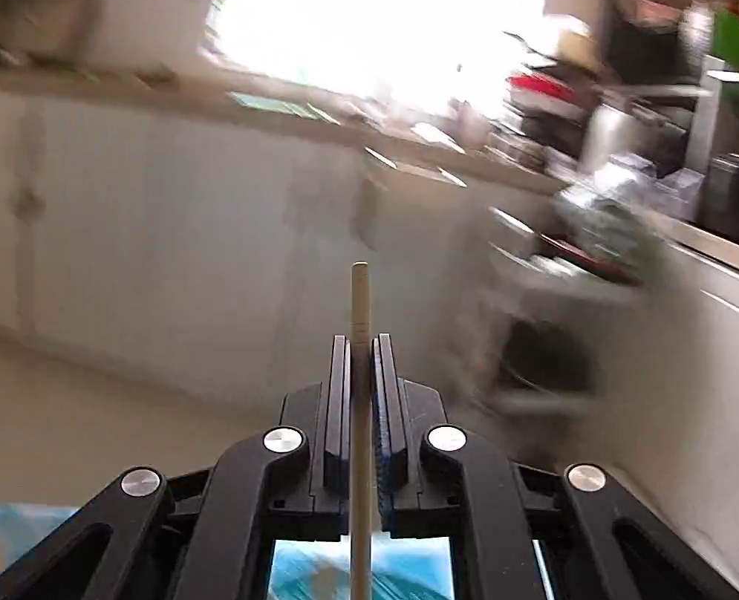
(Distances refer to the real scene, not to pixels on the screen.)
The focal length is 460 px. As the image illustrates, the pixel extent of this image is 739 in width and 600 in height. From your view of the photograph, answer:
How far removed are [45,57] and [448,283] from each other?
1478 millimetres

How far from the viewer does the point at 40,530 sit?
33.3 cm

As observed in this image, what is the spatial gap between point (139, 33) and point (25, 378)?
117.0 centimetres

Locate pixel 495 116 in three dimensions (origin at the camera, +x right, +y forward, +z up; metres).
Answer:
(0.471, 1.543, 0.665)

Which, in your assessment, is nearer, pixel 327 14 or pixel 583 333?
pixel 583 333

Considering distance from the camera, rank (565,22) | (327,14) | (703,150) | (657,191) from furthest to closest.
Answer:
(327,14)
(565,22)
(703,150)
(657,191)

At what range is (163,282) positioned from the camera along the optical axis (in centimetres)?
102.7

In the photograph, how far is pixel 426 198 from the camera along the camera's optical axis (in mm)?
881

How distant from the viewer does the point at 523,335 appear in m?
1.085

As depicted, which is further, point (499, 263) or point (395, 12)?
point (395, 12)

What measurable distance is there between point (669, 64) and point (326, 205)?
1179mm

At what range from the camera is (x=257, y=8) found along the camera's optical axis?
4.283 ft

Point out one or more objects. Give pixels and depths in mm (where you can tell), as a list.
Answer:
- pale wooden chopstick (359,301)
- cluttered counter (578,167): 1137 mm

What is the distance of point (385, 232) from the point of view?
923mm

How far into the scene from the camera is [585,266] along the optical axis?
0.865 meters

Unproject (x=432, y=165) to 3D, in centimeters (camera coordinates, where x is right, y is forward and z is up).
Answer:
(14.2, 97.9, 29.7)

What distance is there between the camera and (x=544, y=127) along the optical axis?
130.0 cm

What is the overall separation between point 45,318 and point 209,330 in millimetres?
490
